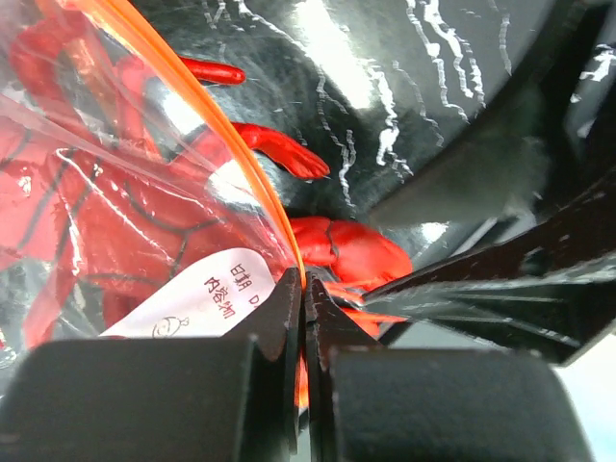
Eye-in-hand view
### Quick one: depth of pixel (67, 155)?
Maybe 15.7 cm.

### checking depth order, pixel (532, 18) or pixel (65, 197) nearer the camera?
It looks like pixel (65, 197) is nearer.

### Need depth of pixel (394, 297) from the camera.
I'd estimate 14.8 cm.

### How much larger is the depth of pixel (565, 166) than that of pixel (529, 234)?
That's about 3.6 cm.

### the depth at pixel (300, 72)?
Depth: 18.8 cm.

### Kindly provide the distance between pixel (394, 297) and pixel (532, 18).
I get 21.6 cm.

